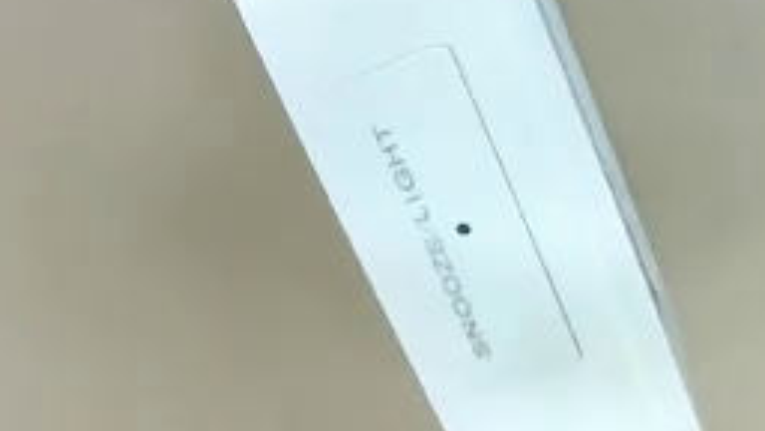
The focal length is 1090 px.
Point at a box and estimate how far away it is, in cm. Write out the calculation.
Location: (458, 178)
Edge pixels: (339, 219), (595, 109)
Apparent size = sqrt((595 - 339)**2 + (219 - 109)**2) = 279 px
Actual size ~ 4.8 cm
Distance = focal length * actual size / apparent size = 1090 * 4.8 / 279 = 18.8 cm
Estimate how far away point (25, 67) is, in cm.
25.9
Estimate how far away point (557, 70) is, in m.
0.179
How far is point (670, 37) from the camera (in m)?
0.251
